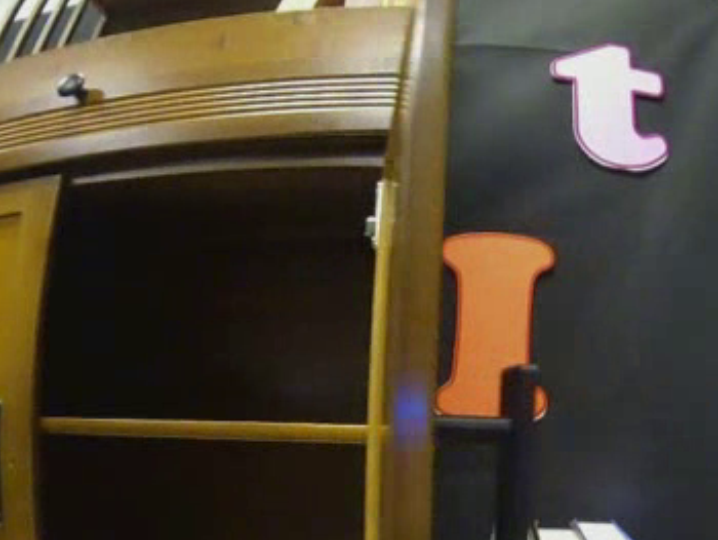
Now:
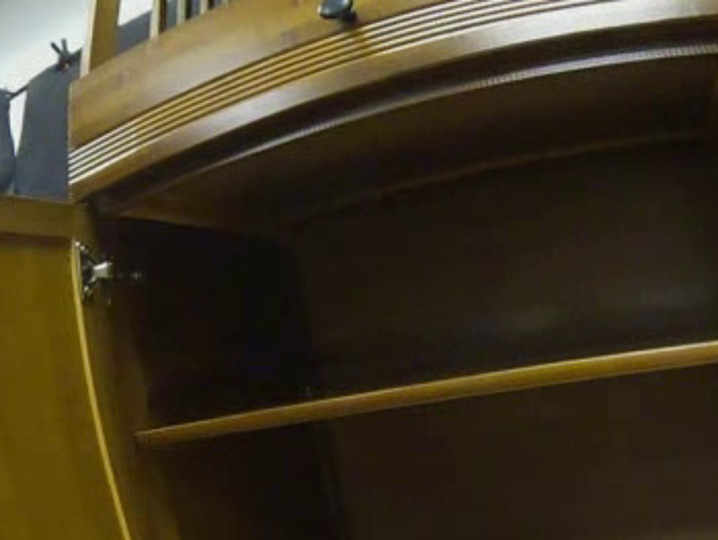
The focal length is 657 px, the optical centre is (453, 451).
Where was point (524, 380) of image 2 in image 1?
[108, 428]
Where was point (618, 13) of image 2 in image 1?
[273, 122]
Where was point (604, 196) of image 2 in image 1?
[299, 275]
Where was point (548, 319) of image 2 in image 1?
[224, 379]
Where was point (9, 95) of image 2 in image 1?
out of view
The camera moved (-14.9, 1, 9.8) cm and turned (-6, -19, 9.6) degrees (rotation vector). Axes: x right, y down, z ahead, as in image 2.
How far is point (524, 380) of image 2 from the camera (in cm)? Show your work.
Match in image 1: (108, 428)
Lens distortion: too large to triangulate
Estimated depth ≈ 40.6 cm
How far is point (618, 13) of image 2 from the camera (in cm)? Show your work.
Match in image 1: (273, 122)
Lens distortion: too large to triangulate
Estimated depth ≈ 32.4 cm
